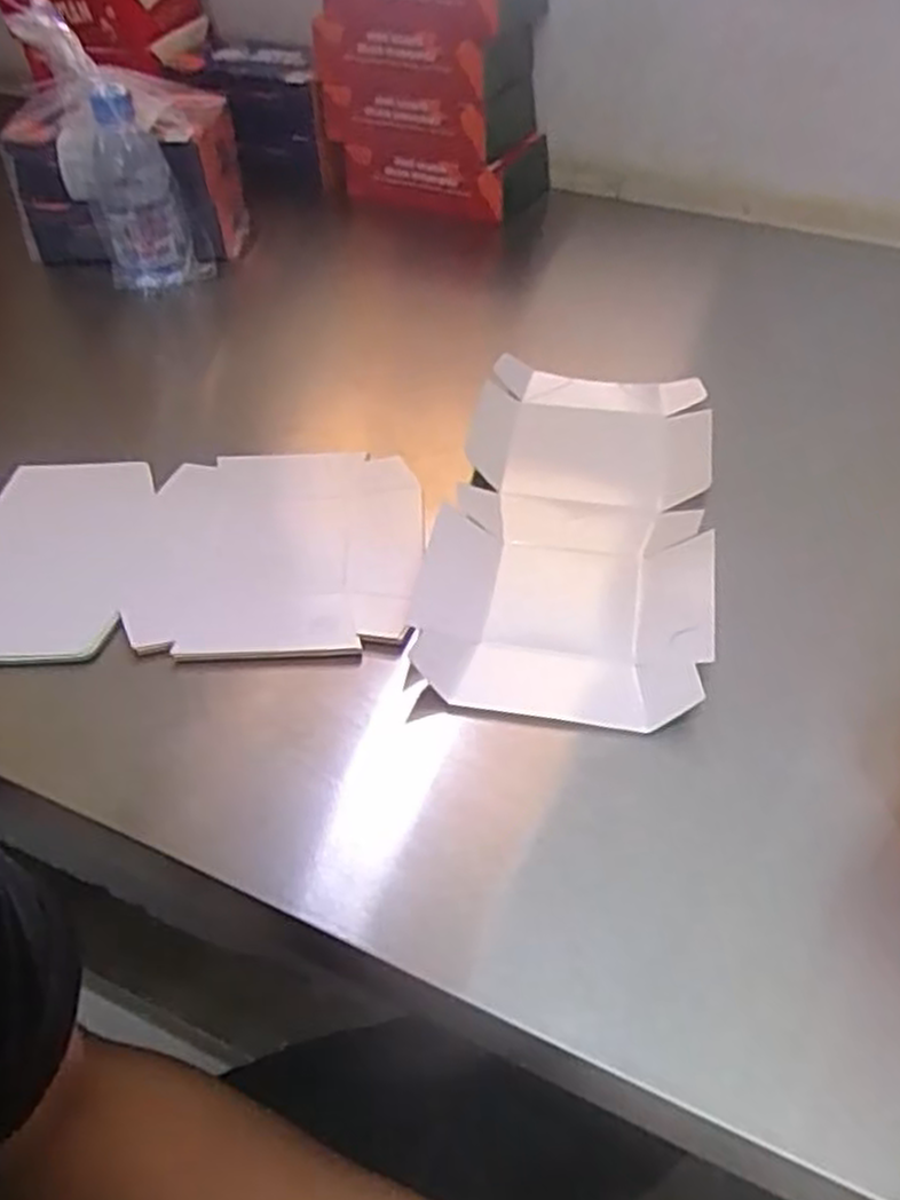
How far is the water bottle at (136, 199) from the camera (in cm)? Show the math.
Edges: (100, 82), (162, 289)
Real size: about 19.2 cm
Size in the image = sqrt((162 - 100)^2 + (289 - 82)^2) = 216 px
Focal length: about 900 px
Depth = focal length * real size / size in the image = 900 * 19.2 / 216 = 80.0 cm
